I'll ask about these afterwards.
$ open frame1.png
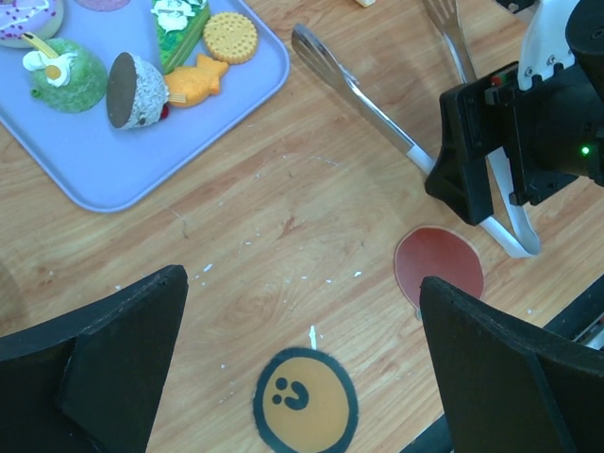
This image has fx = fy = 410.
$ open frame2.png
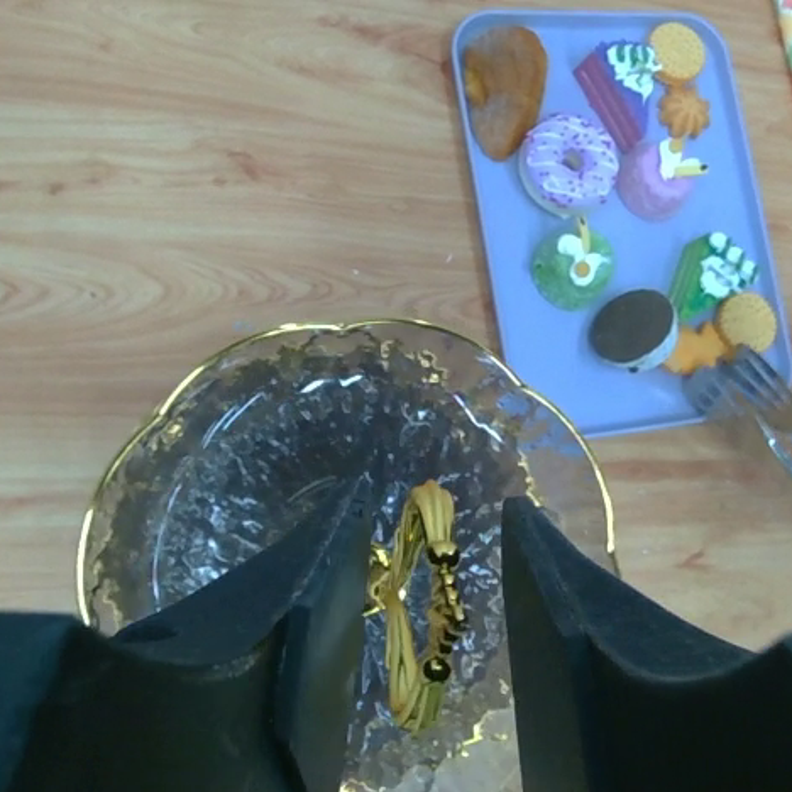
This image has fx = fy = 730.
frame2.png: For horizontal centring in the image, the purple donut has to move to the left.
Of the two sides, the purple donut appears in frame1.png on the left.
